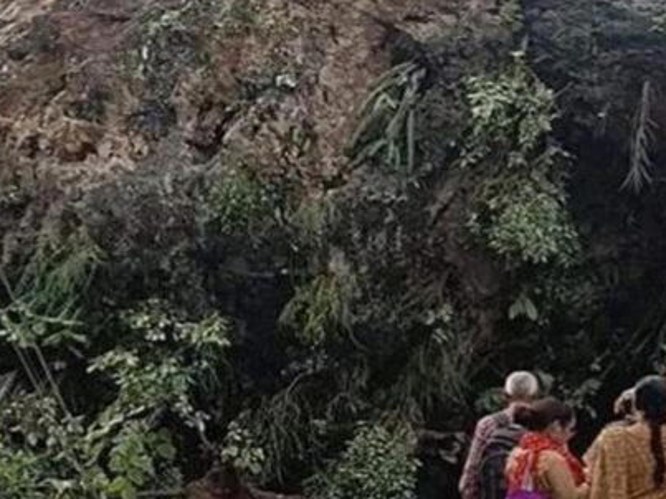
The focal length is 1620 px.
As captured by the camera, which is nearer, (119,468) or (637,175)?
(119,468)

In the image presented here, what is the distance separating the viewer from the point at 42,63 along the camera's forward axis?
567 inches

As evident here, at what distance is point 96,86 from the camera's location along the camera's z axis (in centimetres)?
1385

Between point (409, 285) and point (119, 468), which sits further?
point (409, 285)

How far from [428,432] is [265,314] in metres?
1.60

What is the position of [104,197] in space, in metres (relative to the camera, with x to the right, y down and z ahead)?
(-1.84, -0.42, 13.02)

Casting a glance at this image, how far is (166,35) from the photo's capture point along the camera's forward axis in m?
13.9

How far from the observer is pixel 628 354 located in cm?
1424

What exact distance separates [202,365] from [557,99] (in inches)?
144

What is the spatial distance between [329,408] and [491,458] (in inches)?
159

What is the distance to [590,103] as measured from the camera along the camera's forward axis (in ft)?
43.8

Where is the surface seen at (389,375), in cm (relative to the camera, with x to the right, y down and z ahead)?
(45, 102, 1303)

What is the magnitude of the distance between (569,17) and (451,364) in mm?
3151

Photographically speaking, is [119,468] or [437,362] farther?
[437,362]

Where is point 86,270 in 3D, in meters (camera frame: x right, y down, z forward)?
(-1.95, 0.16, 12.77)

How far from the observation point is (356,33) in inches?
550

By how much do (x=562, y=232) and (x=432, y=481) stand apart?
2256 millimetres

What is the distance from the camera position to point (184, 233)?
504 inches

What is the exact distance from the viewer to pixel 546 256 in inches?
508

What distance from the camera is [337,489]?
1240 centimetres

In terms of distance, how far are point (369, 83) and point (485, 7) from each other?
4.11ft
